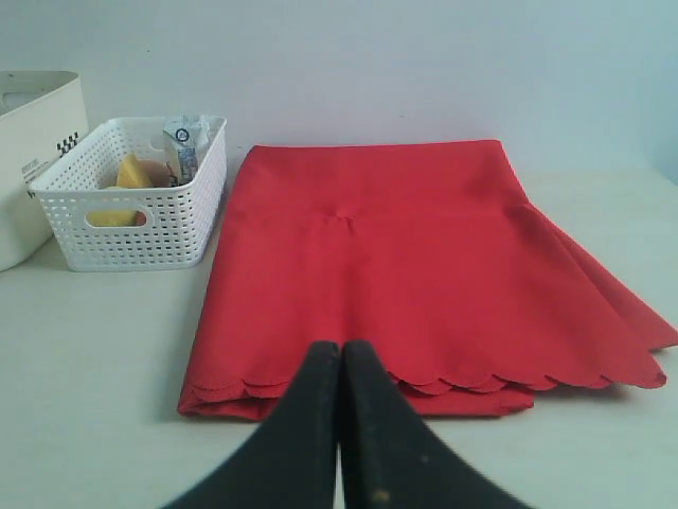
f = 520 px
What's the camera's distance to the surface at (79,421), in inches?
Answer: Roughly 13.5 inches.
what depth is the lattice basket at pixel (139,239) at
Use inches.
Answer: Looks like 19.1 inches.
Between the surface at (594,49) and the red cloth at pixel (408,260), which is further from where the shot was taken?
Answer: The surface at (594,49) is the more distant one.
If I'm looking through this camera, how far away is the surface at (409,183), in inches?
Answer: That's 24.3 inches.
Estimate the depth separation of the surface at (655,251) relative to the surface at (241,337). Use inches.
Answer: Around 4.8 inches deeper.
Give the range difference of the surface at (525,86) relative to the surface at (461,349). Use inches.
Answer: By about 9.7 inches.
How far is the lattice basket at pixel (139,239) to the red cloth at pixel (408,260), in inches?
Answer: Around 9.9 inches, point to point.
